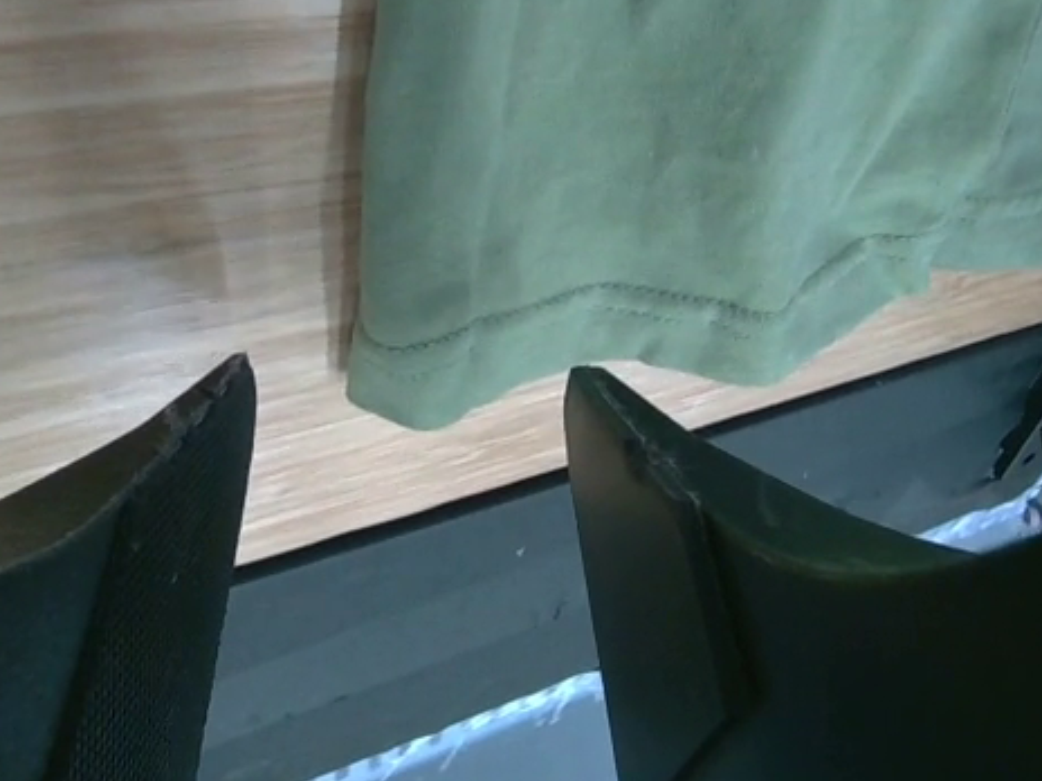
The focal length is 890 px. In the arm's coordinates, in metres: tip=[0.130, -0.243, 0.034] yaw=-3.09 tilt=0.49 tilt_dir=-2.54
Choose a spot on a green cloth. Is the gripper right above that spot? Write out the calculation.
Green cloth: at (764, 21)
Where the gripper would land: (382, 329)
Offset right in the image ≈ 0.071 m
Offset up in the image ≈ 0.049 m
Image right, in the arm's axes = (cos(yaw), sin(yaw)) = (cos(-3.09), sin(-3.09)) = (-0.999, -0.052)
Image up, in the arm's axes = (-sin(yaw), cos(yaw)) = (0.052, -0.999)
Move = offset right × image right + offset up × image up = 0.071 × (-0.999, -0.052) + 0.049 × (0.052, -0.999) = (-0.068, -0.053) m
Goal = tip + move = (0.130, -0.243) + (-0.068, -0.053) = (0.062, -0.296) m
Length of the move = √((-0.068)² + (-0.053)²) = 0.086 m
Lined up (within 0.02 m)? 0.086 ≥ 0.02, so no
